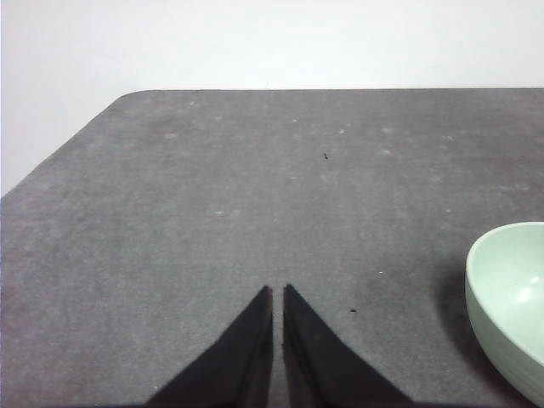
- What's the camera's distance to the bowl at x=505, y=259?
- Roughly 0.259 m
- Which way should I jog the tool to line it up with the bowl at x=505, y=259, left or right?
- Right
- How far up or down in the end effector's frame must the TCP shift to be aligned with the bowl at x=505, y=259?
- Down: 0.054 m
